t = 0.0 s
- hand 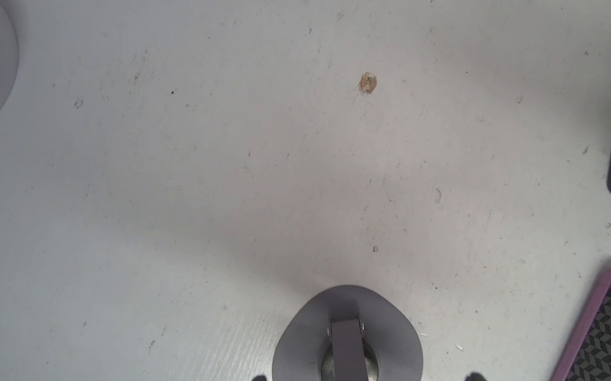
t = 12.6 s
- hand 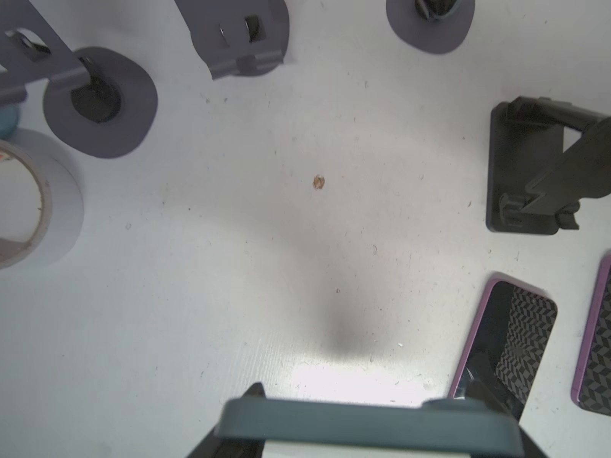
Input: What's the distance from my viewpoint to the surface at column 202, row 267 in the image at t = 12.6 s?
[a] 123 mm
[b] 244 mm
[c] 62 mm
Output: b
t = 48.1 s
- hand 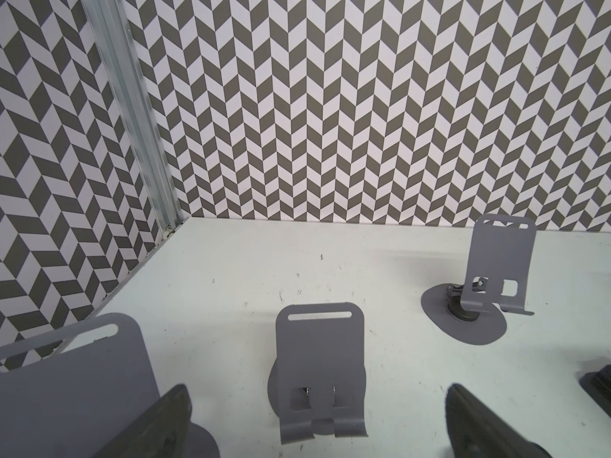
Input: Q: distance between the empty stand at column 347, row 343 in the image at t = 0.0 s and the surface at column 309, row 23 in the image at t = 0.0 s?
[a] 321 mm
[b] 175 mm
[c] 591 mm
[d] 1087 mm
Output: b
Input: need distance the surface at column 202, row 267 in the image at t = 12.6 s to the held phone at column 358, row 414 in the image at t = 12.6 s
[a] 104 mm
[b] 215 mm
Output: b
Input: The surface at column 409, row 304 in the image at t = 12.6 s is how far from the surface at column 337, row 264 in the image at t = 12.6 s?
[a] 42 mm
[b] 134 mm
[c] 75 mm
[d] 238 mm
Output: c
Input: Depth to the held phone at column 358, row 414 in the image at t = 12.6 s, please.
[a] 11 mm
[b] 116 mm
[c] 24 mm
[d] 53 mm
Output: d
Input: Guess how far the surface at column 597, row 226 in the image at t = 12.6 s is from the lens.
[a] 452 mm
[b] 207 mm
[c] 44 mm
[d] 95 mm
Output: b
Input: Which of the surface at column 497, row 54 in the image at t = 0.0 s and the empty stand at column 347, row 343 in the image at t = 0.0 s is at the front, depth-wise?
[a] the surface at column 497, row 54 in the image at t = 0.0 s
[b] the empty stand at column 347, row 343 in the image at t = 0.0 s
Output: b
